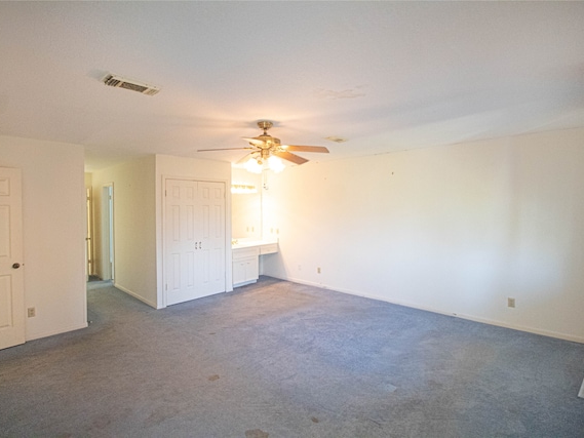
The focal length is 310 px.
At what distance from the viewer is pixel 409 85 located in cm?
228

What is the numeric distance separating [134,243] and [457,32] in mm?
5279

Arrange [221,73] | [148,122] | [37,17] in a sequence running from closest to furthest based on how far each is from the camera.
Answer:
[37,17]
[221,73]
[148,122]

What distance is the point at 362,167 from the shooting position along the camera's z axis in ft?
17.8

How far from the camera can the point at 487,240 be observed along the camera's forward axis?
169 inches

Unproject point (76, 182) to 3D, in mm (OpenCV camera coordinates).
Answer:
(-2841, -486, 3940)

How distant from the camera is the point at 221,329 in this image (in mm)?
3910

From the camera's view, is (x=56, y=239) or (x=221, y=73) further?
(x=56, y=239)

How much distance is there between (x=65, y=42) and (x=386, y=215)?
463 centimetres

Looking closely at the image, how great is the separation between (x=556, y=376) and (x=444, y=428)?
5.03ft

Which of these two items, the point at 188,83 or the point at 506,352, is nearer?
the point at 188,83

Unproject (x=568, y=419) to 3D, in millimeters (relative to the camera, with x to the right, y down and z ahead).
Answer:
(2045, 1487, 2368)

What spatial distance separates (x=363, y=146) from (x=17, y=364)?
480cm

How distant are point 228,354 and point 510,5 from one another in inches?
136

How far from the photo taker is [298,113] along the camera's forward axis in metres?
2.85

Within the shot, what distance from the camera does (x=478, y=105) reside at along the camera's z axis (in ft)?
9.12

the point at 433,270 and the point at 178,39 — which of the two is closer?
the point at 178,39

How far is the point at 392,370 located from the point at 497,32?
9.11 ft

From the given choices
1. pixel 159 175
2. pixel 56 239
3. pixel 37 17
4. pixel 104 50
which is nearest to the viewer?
pixel 37 17

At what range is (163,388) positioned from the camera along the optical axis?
2.64m

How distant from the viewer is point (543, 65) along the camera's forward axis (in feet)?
6.67

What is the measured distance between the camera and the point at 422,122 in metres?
3.29

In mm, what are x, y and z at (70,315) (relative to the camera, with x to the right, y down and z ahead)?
(-2891, 1257, 3895)
